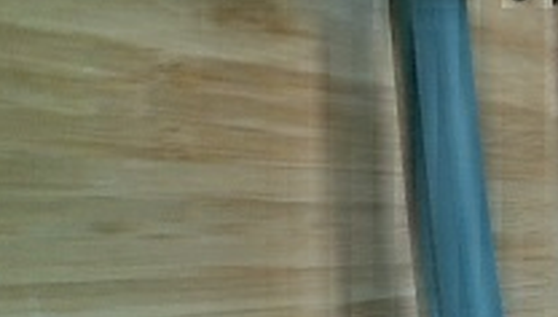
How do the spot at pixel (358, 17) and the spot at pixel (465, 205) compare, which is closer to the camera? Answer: Pretty sure it's the spot at pixel (465, 205).
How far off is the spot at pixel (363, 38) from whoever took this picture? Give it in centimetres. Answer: About 19.8 centimeters.
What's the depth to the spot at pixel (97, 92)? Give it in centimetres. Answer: 15.6 centimeters from the camera.
